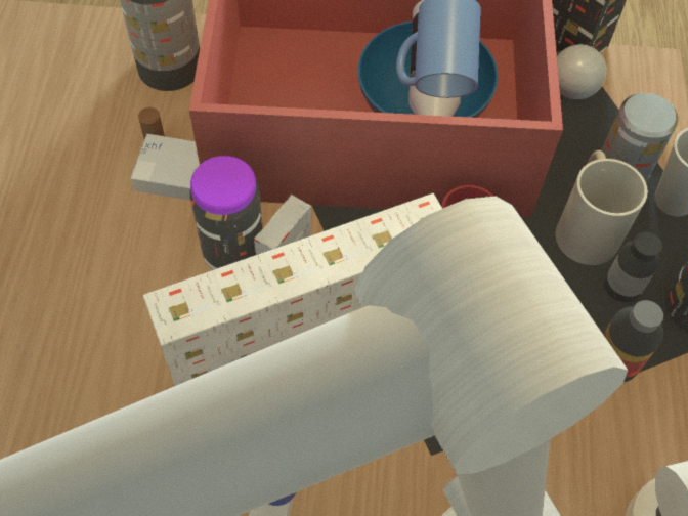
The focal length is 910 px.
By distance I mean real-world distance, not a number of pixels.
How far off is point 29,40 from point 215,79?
13.55 inches

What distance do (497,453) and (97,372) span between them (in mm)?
729

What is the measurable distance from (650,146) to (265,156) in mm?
441

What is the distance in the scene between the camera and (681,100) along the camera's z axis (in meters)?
1.222

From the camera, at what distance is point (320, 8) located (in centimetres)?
123.3

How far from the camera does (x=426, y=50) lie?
1.012 metres

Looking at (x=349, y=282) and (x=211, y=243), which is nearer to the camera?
(x=349, y=282)

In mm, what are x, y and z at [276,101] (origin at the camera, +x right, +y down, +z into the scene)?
(-89, -206, 1202)

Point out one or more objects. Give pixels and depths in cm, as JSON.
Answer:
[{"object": "bottle", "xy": [636, 335], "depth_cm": 93.7}, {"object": "cylinder", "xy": [151, 122], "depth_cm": 112.5}, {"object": "can", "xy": [641, 132], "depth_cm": 104.0}, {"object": "ball", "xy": [581, 72], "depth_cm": 116.3}]

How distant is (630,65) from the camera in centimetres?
125.2

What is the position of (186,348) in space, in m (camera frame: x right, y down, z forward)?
(-0.145, 0.083, 0.837)

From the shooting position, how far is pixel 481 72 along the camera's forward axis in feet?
3.889

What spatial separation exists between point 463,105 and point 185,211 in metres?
0.385

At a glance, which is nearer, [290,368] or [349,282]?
[290,368]

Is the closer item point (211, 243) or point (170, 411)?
point (170, 411)

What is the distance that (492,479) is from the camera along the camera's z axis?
1.615 feet

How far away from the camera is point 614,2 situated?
3.828ft

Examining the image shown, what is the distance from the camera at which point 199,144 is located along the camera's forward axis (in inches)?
40.58
